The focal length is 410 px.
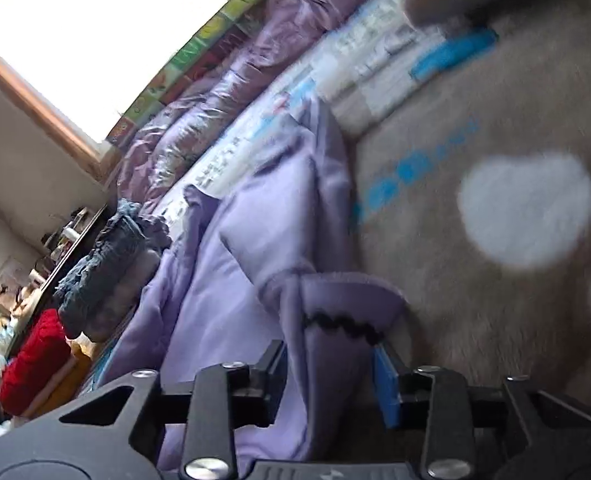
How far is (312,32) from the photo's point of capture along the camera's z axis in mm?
1377

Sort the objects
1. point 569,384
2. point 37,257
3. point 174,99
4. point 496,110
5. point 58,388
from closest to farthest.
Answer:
point 569,384 < point 496,110 < point 58,388 < point 174,99 < point 37,257

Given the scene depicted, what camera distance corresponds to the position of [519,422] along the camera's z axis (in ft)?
0.211

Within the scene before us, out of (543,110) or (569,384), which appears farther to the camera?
(543,110)

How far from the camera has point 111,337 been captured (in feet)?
2.113

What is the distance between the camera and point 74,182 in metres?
2.059

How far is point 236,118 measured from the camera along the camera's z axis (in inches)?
59.03

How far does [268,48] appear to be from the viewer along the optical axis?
148.2 centimetres

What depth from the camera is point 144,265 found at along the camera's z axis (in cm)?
67.8

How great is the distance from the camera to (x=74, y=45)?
69.67 inches

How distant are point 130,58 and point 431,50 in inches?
74.18

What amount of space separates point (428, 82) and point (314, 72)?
60.3 cm

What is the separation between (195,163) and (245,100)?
313 mm

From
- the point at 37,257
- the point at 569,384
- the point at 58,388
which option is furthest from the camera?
the point at 37,257

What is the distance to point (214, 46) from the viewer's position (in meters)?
1.725

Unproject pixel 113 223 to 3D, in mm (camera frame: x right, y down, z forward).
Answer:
(-319, -31, 671)

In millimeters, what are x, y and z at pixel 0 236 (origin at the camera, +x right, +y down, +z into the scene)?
(-1837, -36, 2085)

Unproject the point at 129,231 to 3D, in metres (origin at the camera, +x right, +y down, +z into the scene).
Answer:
(-0.277, -0.015, 0.650)

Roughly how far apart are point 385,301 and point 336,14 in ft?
4.475

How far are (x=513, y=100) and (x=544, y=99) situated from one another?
0.024m

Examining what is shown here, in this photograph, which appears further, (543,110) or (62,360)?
(62,360)

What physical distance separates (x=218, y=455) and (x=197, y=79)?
1957mm
